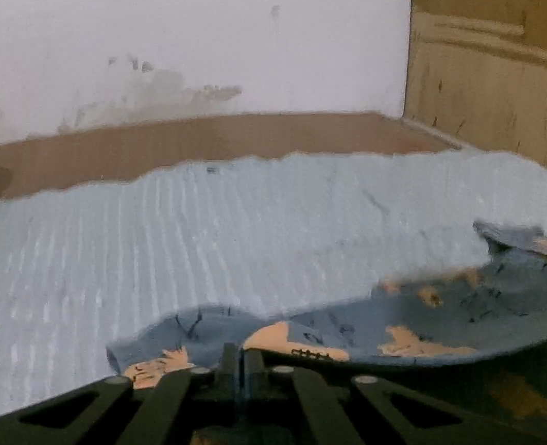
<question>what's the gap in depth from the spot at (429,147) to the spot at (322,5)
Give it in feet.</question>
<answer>0.8 feet.</answer>
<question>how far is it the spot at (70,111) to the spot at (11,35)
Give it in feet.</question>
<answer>1.3 feet.</answer>
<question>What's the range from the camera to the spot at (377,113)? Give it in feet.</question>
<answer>4.9 feet.</answer>
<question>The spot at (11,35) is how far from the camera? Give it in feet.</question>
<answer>3.3 feet.</answer>
